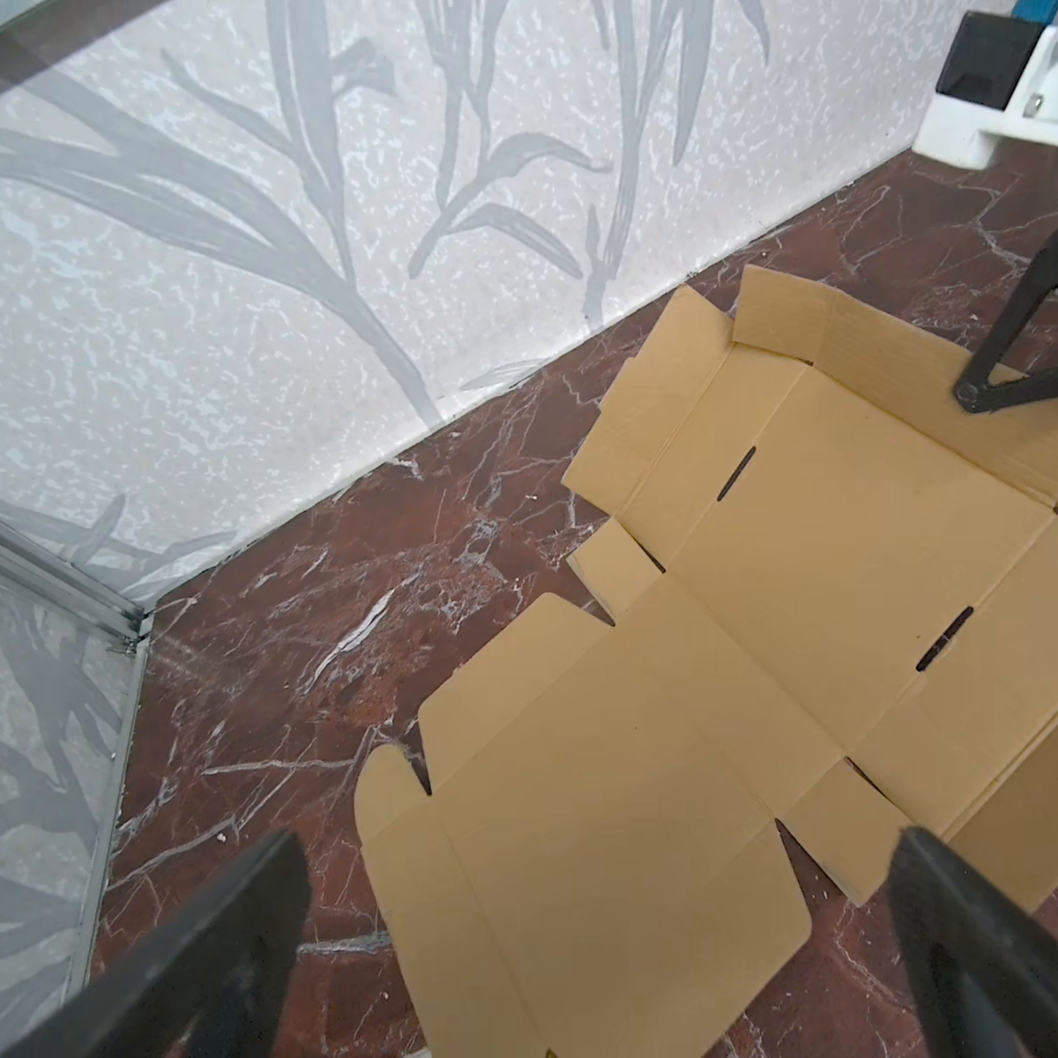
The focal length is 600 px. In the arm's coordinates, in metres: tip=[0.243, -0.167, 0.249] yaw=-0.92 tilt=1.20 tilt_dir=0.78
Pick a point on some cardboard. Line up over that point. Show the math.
Cardboard: at (904, 637)
Spot straight below the gripper: (760, 1002)
Gap right in the image: about 0.106 m
Gap up in the image: about 0.141 m
Image right, in the arm's axes = (cos(yaw), sin(yaw)) = (cos(-0.92), sin(-0.92)) = (0.606, -0.796)
Image up, in the arm's axes = (-sin(yaw), cos(yaw)) = (0.796, 0.606)
Move = gap right * image right + gap up * image up = 0.106 * (0.606, -0.796) + 0.141 * (0.796, 0.606) = (0.176, 0.001) m
Goal = tip + move = (0.243, -0.167) + (0.176, 0.001) = (0.419, -0.166) m
Distance to move = sqrt(0.176^2 + 0.001^2) = 0.176 m
Lined up before the move (within 0.02 m)? 0.176 >= 0.02, so no
